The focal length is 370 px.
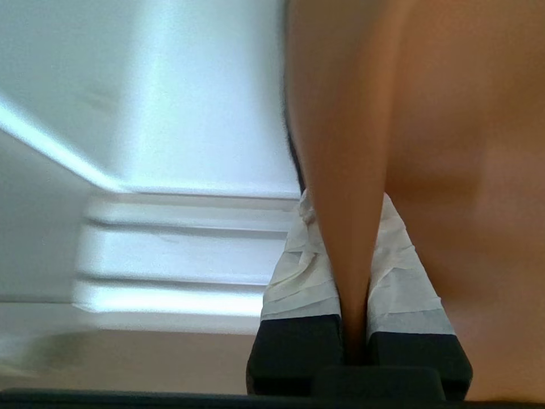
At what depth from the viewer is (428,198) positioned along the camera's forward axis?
0.161 m

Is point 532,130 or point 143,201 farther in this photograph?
point 143,201

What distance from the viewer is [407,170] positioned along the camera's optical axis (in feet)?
0.522

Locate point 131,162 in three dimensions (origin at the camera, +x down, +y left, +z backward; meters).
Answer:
(-0.027, 0.091, -0.251)

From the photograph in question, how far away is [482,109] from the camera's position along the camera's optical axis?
5.98 inches

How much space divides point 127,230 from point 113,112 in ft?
0.259

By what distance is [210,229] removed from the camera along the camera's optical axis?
0.274 m

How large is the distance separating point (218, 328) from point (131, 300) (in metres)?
0.063

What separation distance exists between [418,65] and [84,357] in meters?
0.258

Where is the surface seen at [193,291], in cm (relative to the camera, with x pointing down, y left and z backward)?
(6.3, 5.7, -27.3)

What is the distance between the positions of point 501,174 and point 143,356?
0.821ft

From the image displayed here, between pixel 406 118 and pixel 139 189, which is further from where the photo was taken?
pixel 139 189

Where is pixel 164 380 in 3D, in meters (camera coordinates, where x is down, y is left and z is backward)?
(0.123, 0.075, -0.263)

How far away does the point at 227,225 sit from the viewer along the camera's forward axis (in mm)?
272

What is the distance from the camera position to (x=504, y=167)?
15.6 centimetres

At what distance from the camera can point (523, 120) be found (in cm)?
15.2

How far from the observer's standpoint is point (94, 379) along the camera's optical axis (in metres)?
0.252

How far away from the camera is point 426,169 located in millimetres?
159

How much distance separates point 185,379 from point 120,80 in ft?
0.656

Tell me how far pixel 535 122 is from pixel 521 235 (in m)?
0.050

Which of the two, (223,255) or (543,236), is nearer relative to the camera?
(543,236)
